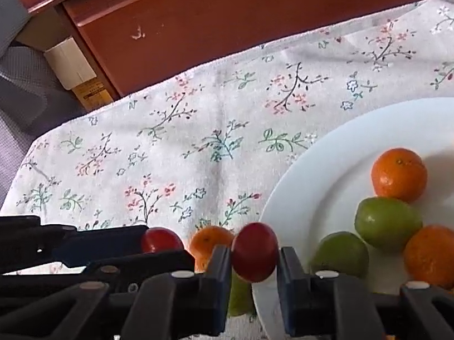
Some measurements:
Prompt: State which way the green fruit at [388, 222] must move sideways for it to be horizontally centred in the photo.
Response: Left

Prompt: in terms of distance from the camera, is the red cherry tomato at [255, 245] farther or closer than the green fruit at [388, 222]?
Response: Closer

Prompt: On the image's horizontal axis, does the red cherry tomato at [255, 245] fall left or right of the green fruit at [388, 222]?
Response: Left

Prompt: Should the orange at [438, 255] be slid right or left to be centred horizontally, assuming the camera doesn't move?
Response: Left

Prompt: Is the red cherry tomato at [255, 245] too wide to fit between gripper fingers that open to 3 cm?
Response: No

